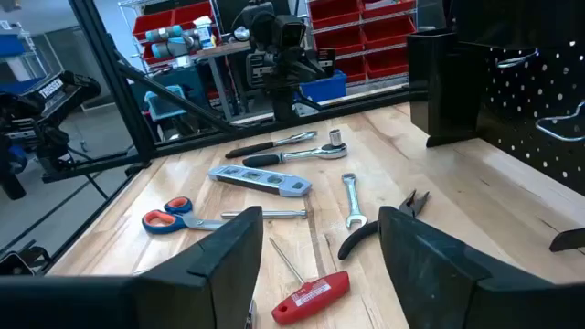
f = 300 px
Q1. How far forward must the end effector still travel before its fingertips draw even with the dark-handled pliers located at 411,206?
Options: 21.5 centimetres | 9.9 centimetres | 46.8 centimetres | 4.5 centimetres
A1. 21.5 centimetres

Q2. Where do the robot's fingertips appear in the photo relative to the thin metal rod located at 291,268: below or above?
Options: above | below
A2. above

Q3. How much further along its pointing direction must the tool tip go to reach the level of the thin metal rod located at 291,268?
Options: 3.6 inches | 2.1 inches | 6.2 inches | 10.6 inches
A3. 6.2 inches

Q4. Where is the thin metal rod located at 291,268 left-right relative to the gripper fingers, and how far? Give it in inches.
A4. left by 0.5 inches

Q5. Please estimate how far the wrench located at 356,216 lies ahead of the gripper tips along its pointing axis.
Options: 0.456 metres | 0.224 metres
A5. 0.224 metres

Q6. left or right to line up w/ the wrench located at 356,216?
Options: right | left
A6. right

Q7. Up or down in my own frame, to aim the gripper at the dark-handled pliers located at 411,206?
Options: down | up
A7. down

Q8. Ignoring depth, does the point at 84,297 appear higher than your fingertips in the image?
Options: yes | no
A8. no

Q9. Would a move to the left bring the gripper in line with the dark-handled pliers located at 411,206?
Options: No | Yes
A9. No

